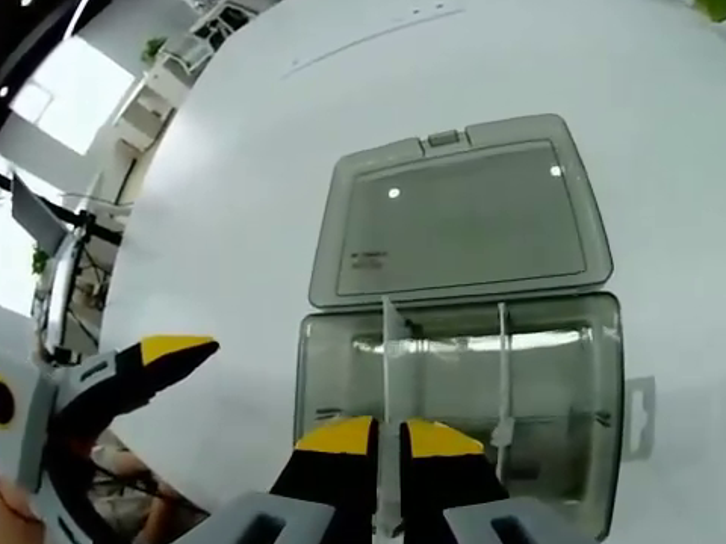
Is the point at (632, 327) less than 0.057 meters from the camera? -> nope
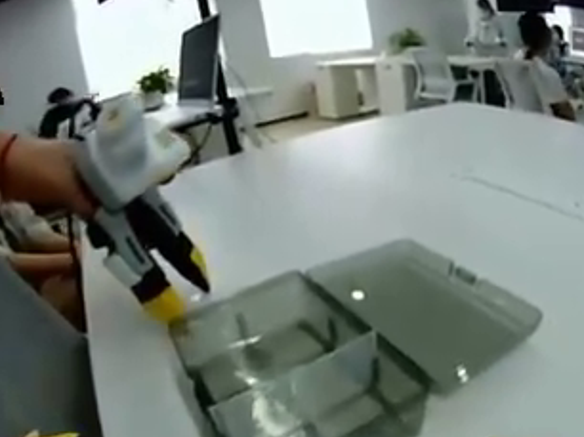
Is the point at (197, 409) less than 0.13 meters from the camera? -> nope
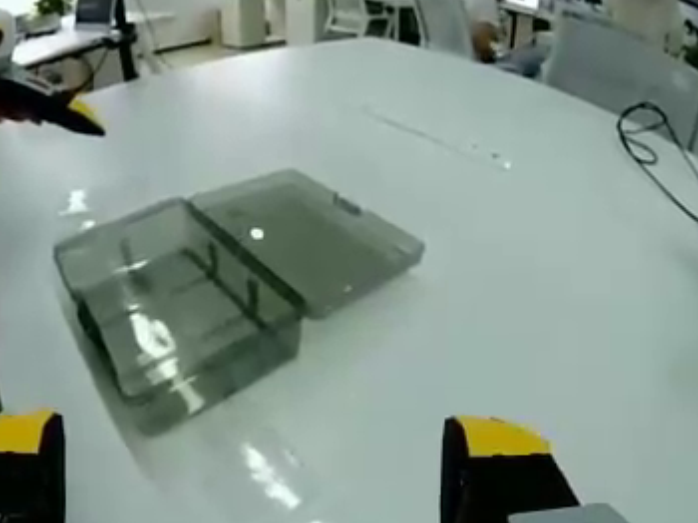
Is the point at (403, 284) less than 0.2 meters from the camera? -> nope
